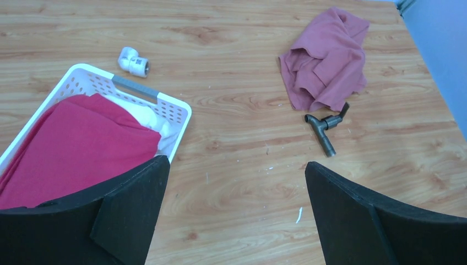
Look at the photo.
1. Moving the white fitting the greatest distance sideways to touch a side border, which border, left or right, would it touch?
right
2. To slip past the white fitting without contact, should the gripper travel along the right or left part of the frame?
right
